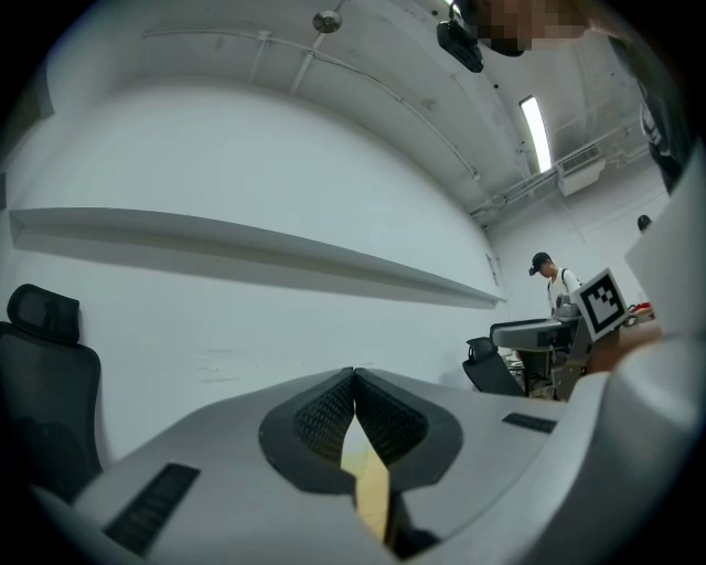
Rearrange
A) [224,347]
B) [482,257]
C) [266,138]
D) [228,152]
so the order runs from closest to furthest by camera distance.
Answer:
[224,347] → [228,152] → [266,138] → [482,257]

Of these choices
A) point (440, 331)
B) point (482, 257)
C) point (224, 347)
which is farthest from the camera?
point (482, 257)

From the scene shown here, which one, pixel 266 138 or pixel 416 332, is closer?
pixel 266 138

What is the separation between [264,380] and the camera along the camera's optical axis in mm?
505

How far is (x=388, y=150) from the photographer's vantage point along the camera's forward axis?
1.438 metres

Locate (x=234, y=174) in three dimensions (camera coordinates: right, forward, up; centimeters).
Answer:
(-46.8, 50.6, 43.2)

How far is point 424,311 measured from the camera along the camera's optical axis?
107.9 cm

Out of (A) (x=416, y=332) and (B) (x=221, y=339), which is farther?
(A) (x=416, y=332)

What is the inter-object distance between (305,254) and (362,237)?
0.273 metres

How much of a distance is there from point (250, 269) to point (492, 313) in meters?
2.861

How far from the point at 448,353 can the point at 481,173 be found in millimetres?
2781

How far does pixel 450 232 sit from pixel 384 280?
1.106 meters

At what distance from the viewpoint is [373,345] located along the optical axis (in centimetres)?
78.9

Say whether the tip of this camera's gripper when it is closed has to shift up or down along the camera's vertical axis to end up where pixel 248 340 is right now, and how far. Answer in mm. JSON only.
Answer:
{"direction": "down", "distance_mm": 148}

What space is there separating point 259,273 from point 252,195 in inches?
11.74

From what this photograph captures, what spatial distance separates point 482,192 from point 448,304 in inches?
88.89

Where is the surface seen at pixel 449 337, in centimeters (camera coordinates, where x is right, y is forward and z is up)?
(76.9, 118.1, -42.5)

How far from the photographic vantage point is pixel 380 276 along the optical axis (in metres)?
0.942

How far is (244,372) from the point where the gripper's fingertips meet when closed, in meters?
0.590

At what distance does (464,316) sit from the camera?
142.9cm

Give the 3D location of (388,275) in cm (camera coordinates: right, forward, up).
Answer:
(21.4, 96.7, 5.0)

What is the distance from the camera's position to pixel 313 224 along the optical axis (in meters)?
0.633

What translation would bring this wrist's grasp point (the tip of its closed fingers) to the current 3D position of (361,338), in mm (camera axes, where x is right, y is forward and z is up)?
(33, 655, -205)

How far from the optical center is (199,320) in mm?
442

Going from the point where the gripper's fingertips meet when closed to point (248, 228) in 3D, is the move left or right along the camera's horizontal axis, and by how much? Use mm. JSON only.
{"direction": "left", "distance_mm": 361}

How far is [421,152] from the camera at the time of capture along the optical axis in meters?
1.638

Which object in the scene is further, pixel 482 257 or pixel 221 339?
pixel 482 257
